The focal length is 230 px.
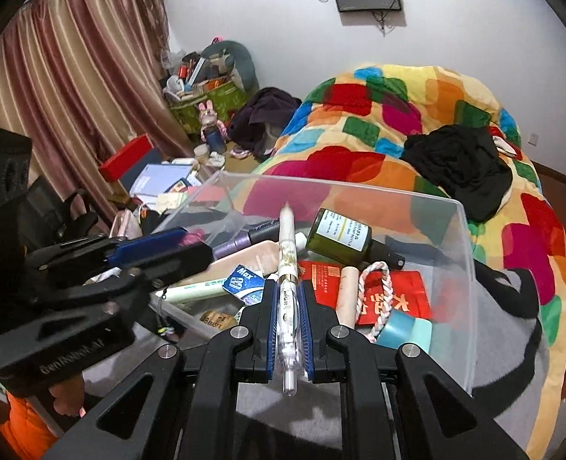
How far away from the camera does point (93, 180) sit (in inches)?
49.50

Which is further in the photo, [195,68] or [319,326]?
[195,68]

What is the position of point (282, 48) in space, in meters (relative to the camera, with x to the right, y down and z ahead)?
(-0.009, -1.321, 1.300)

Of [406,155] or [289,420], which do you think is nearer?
[289,420]

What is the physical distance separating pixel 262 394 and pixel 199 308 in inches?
4.13

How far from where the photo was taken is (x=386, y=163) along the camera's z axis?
0.420 m

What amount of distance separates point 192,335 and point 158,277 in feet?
0.402

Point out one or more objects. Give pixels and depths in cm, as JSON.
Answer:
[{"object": "white pen", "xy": [288, 267], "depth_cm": 12.9}]

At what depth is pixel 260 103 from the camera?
2.880 ft

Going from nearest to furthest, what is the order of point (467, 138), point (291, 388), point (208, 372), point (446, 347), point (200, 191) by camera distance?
1. point (208, 372)
2. point (291, 388)
3. point (446, 347)
4. point (200, 191)
5. point (467, 138)

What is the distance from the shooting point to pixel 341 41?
111.3cm

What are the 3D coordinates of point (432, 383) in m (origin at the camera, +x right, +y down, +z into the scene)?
(0.047, 0.048, 0.049)

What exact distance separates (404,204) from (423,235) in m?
0.041

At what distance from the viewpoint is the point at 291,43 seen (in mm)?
1246

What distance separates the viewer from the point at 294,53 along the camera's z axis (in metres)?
1.310

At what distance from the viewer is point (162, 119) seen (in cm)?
151.0

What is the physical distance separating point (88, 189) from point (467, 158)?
2.047m

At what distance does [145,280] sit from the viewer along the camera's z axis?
9.3 cm
